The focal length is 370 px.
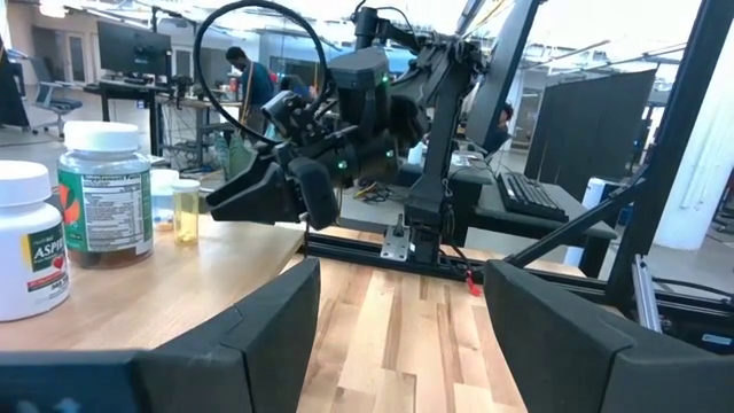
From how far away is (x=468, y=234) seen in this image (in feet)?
3.292

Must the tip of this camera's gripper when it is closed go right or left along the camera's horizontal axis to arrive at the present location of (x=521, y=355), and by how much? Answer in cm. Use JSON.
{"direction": "right", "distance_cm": 2.5}

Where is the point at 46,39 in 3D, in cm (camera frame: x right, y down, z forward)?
(-395.6, -208.2, 449.8)

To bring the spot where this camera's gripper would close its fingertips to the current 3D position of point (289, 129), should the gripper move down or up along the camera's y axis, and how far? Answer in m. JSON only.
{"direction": "up", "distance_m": 0.096}

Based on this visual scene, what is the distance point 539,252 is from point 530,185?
605mm

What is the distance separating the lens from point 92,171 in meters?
0.284

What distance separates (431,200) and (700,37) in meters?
0.461

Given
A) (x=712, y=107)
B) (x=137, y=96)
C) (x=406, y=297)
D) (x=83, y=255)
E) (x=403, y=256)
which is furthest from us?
(x=137, y=96)

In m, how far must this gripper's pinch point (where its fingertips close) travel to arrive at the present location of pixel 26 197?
0.250

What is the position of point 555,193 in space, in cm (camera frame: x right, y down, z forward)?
(58.4, -5.3, 116.5)

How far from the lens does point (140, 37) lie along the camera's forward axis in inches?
136.14

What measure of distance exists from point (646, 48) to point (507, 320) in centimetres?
498.1

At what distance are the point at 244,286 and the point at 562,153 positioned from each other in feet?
12.696

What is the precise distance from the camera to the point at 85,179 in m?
0.283

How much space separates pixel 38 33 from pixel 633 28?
6.795 m

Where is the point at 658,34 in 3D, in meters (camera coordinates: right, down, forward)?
(2.940, -1.782, 3.744)

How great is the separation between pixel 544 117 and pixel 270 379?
14.417 ft

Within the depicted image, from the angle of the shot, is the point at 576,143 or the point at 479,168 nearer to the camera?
the point at 479,168

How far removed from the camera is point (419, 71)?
52.4 cm

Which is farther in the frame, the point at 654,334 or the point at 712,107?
the point at 712,107

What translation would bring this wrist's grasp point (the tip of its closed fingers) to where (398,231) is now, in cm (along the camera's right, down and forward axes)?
(5.2, 2.7, 71.1)

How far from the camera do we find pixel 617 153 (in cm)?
305.7

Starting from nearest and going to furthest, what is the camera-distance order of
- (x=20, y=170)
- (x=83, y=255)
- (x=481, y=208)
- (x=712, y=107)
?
(x=20, y=170) < (x=83, y=255) < (x=481, y=208) < (x=712, y=107)

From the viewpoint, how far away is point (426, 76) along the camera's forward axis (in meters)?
0.518

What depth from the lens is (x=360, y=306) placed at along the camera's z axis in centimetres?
56.9

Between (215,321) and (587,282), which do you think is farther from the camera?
(587,282)

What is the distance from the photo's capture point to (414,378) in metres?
0.435
